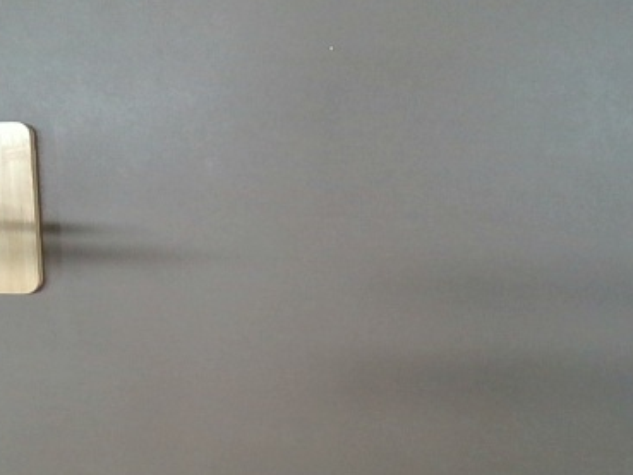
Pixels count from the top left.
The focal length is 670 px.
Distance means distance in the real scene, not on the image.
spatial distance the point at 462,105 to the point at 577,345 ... 25.2 cm
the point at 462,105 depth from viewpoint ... 62.4 cm
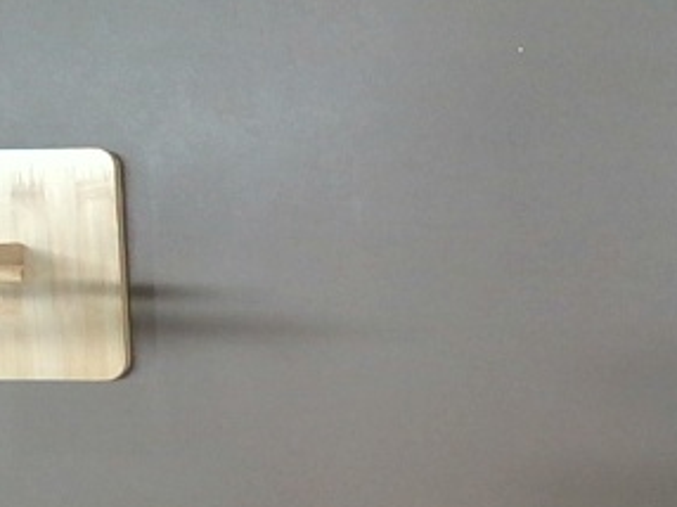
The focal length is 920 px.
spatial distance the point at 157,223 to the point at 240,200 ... 6.1 cm
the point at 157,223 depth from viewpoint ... 65.7 cm
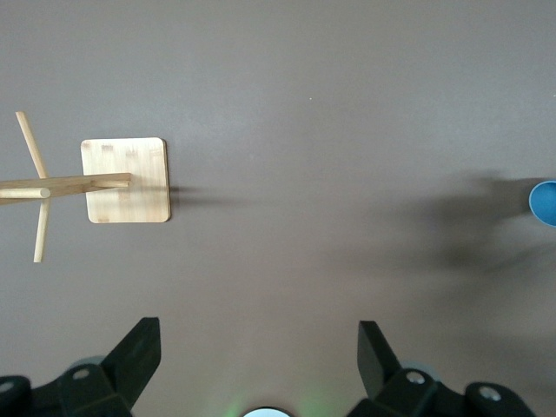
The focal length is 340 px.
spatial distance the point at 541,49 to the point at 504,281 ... 42.2 cm
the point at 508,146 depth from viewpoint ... 61.0 cm
